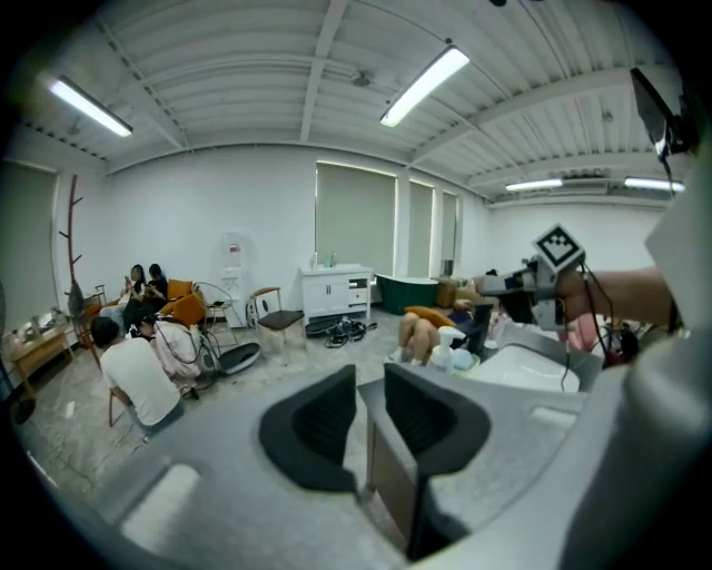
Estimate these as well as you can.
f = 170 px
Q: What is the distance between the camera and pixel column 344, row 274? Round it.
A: 2.2 metres
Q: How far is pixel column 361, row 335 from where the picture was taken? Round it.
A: 2.0 metres
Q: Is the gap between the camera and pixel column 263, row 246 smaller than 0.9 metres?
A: no
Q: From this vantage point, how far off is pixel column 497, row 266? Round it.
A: 4.1 metres
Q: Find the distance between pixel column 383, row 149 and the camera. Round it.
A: 2.3 metres
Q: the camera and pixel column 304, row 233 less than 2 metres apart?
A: no
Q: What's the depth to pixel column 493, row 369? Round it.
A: 0.4 metres
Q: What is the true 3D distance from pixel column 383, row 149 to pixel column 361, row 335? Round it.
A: 2.9 metres
